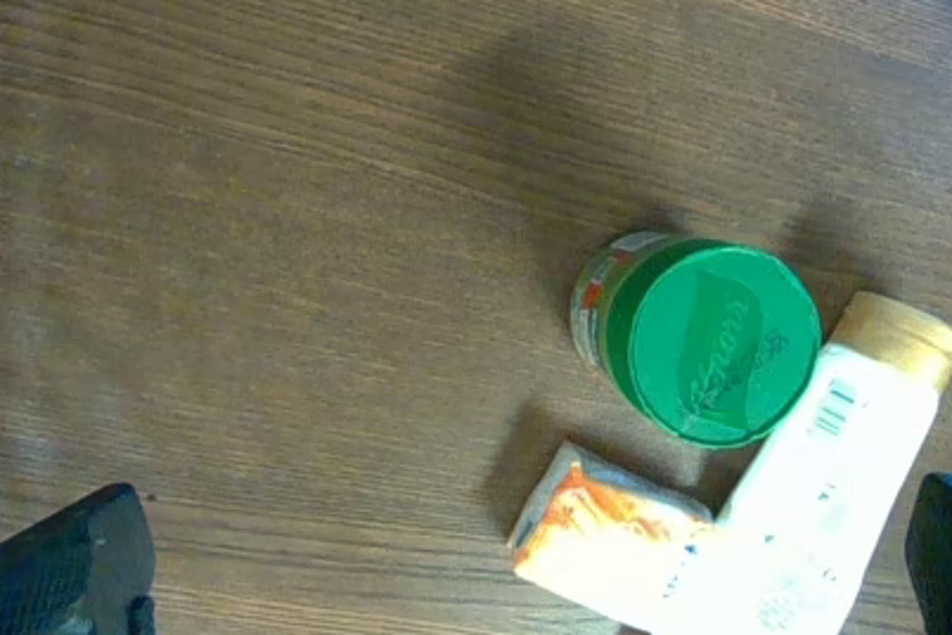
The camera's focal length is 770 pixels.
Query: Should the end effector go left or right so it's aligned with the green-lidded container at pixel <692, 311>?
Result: I'd say right.
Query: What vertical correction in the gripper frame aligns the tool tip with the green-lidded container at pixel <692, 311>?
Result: It's 52 mm down in the gripper's frame.
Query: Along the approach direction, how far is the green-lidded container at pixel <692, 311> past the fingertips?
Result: 138 mm in the pointing direction.
